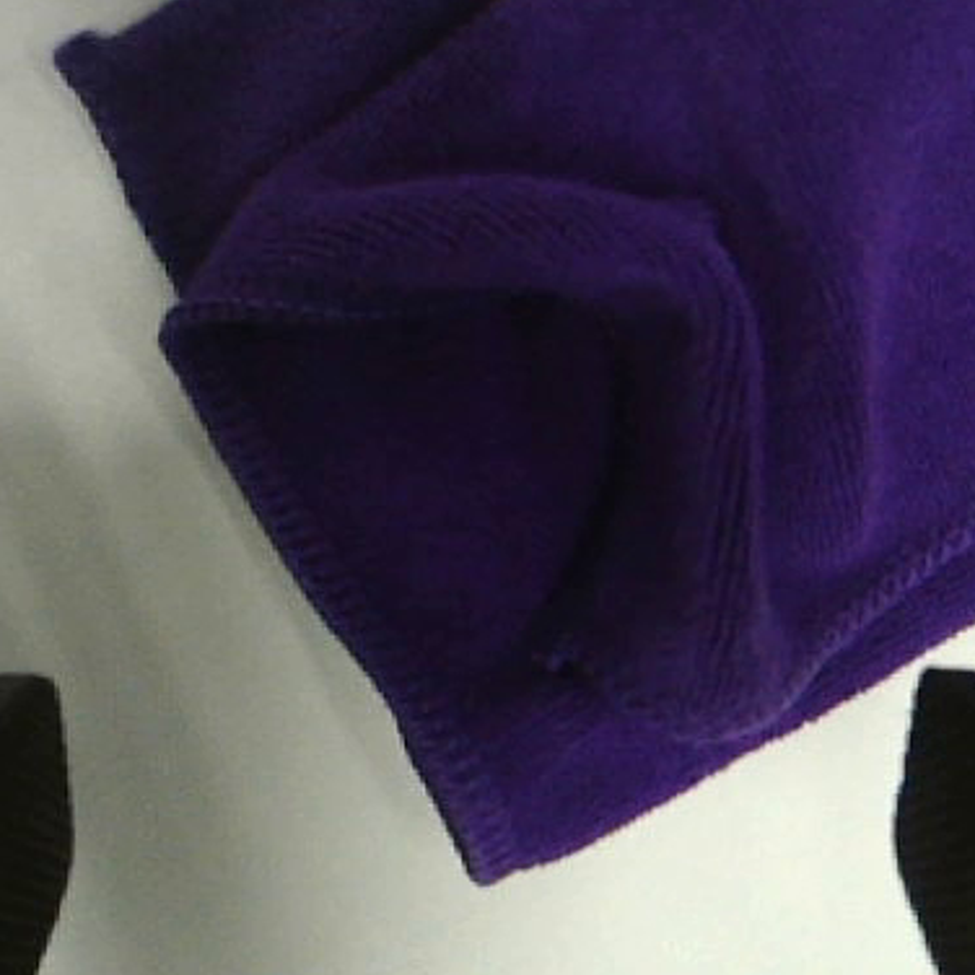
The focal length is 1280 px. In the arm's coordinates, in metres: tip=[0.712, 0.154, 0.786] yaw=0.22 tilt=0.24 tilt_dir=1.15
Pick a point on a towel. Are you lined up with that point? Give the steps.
Towel: pixel (711, 270)
Where the gripper would land: (413, 577)
Error right in the image ≈ 0.040 m
Error up in the image ≈ 0.044 m
Image right, in the arm's axes = (cos(yaw), sin(yaw)) = (cos(0.22), sin(0.22)) = (0.976, 0.218)
Image up, in the arm's axes = (-sin(yaw), cos(yaw)) = (-0.218, 0.976)
Move = error right × image right + error up × image up = 0.040 × (0.976, 0.218) + 0.044 × (-0.218, 0.976) = (0.029, 0.052) m
Goal = tip + move = (0.712, 0.154) + (0.029, 0.052) = (0.741, 0.206) m
Distance to move = √(0.029² + 0.052²) = 0.060 m
Lined up (within 0.02 m)? 0.060 ≥ 0.02, so no
